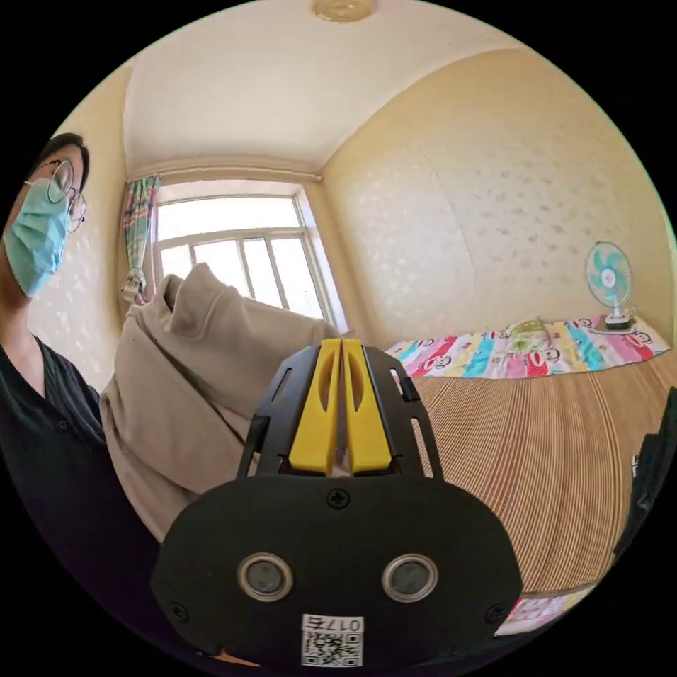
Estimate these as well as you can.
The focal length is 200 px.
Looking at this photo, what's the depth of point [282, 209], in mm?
It's 2500 millimetres away.
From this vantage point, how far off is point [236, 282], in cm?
The camera is 204.4 centimetres from point [236, 282].
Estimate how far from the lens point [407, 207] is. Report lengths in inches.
70.2 inches.
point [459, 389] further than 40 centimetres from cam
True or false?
True
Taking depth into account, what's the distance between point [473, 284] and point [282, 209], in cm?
About 264.0 centimetres, straight-line.
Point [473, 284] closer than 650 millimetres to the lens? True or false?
False
